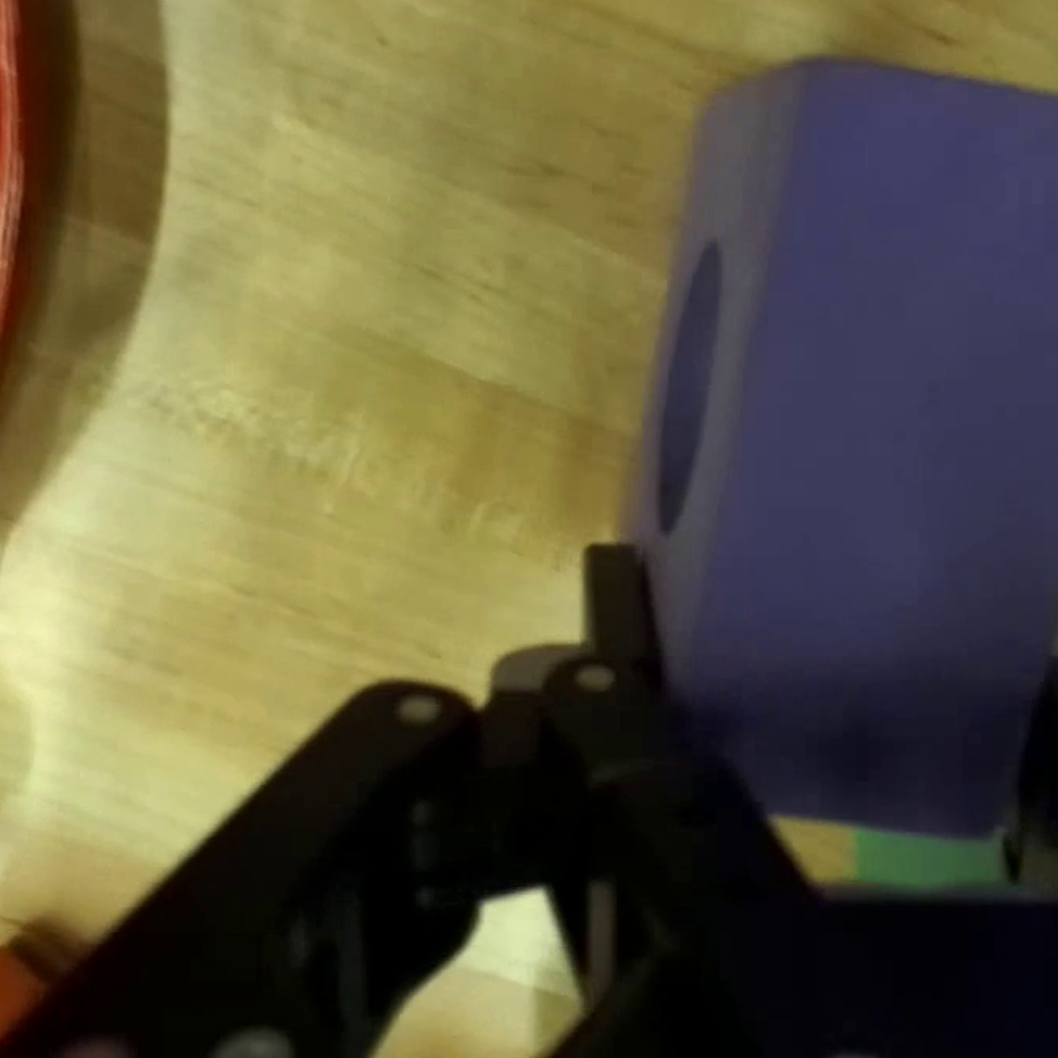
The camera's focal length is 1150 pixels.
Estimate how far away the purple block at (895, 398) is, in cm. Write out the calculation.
True size ≈ 7.5 cm
Edge pixels: (816, 818), (957, 78)
Size in pixels = sqrt((957 - 816)^2 + (818 - 78)^2) = 753 px
Distance from the camera = focal length * true size / size in pixels = 1150 * 7.5 / 753 = 11.5 cm
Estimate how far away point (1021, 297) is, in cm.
10.7
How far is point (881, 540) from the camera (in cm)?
11.5
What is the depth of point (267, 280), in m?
0.181
